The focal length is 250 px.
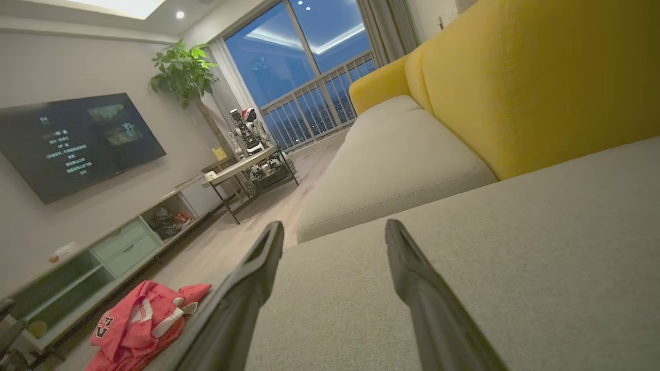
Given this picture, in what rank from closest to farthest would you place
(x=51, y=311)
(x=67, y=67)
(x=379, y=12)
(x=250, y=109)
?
(x=51, y=311) < (x=67, y=67) < (x=379, y=12) < (x=250, y=109)

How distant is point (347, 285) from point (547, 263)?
8.84 inches

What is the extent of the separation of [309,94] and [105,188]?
9.320 feet

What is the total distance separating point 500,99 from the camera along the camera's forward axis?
0.495m

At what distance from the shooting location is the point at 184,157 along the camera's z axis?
3109 mm

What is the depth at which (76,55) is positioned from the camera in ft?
7.396

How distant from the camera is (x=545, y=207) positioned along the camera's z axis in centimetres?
31.7

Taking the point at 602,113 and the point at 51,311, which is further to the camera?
the point at 51,311

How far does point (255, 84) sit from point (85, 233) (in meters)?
3.039

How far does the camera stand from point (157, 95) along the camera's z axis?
2984 mm

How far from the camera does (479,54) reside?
1.670ft

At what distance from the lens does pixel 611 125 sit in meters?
0.445

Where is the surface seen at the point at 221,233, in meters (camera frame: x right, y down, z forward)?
(-0.981, 0.245, 2.294)

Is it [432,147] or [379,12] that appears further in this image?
[379,12]

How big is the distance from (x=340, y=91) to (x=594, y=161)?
12.491 ft

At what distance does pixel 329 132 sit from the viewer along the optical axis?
4.092m

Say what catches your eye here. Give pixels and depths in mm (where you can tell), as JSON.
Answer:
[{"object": "garment", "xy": [145, 315], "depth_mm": 423}, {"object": "low table", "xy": [247, 170]}]

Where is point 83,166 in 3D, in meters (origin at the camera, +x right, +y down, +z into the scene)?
(-2.067, -0.334, 2.055)
